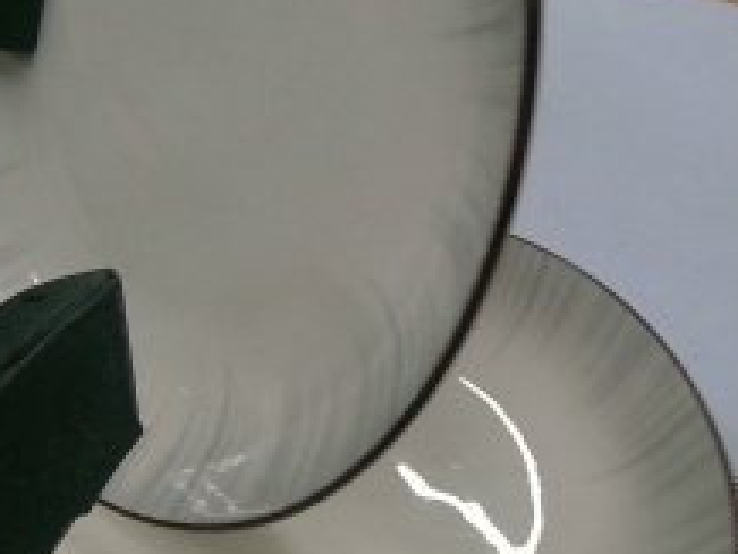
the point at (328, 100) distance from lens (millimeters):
140
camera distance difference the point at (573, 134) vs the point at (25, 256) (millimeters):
140
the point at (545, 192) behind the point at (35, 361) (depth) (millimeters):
223
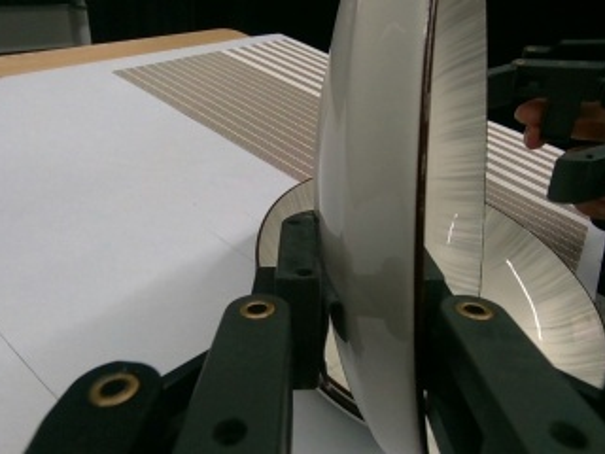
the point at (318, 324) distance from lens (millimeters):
81
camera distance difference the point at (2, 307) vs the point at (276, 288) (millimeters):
112
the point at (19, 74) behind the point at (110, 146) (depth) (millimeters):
62
